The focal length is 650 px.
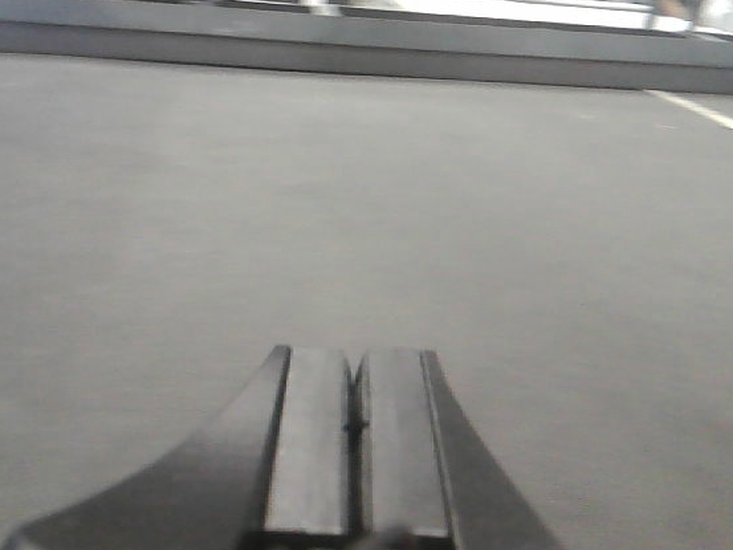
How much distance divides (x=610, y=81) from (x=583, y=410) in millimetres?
891

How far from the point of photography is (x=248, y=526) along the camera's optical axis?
72 millimetres

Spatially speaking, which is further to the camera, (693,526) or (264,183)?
(264,183)

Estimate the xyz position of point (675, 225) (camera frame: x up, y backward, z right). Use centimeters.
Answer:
(4.2, -56.8, 26.1)

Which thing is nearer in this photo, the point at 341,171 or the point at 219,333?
the point at 219,333

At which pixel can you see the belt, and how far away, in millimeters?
(330, 203), 531 millimeters

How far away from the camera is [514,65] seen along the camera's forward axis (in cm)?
104.7

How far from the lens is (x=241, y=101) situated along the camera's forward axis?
0.781 m

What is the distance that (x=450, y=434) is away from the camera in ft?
0.320

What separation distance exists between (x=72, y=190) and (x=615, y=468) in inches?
16.56

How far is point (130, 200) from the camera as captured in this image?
0.495 meters

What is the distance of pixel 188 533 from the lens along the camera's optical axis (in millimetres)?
68

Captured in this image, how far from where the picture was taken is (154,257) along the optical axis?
0.420 metres

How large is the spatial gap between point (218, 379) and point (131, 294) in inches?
3.82

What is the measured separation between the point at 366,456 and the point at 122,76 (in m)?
0.857

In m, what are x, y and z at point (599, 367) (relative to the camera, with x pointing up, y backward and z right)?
(-0.051, -0.370, 0.128)

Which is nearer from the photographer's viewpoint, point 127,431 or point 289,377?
point 289,377

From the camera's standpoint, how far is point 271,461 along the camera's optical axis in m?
0.088
